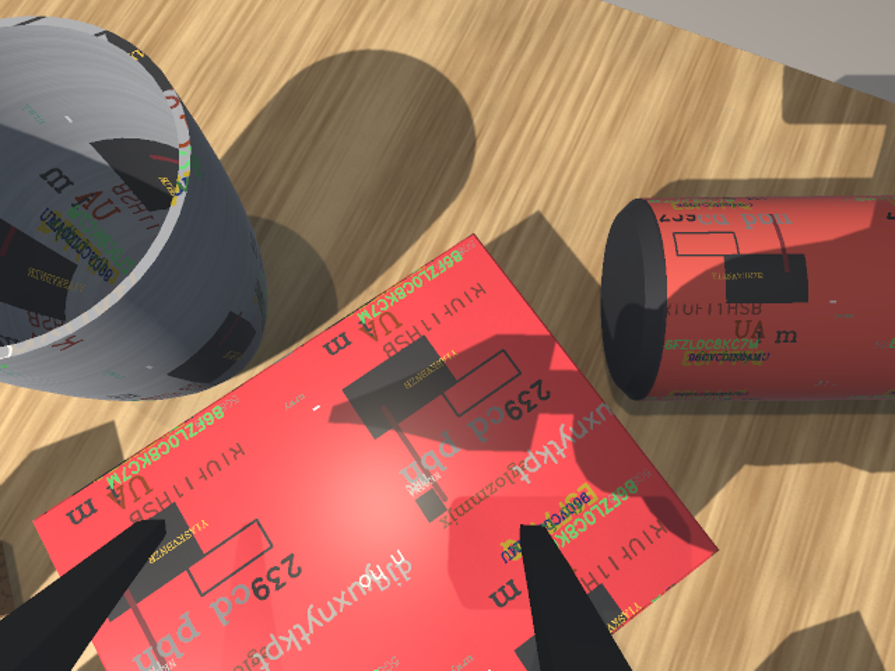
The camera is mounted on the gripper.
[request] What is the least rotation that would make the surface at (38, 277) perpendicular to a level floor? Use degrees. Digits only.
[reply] 10
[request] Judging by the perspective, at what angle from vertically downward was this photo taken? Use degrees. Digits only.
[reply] 16
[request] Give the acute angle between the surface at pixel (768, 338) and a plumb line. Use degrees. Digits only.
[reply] 52
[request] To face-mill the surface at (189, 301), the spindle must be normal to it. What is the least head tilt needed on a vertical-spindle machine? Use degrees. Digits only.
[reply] 88
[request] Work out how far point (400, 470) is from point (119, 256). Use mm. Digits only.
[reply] 134
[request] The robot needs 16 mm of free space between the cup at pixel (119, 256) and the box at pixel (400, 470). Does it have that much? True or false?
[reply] False.
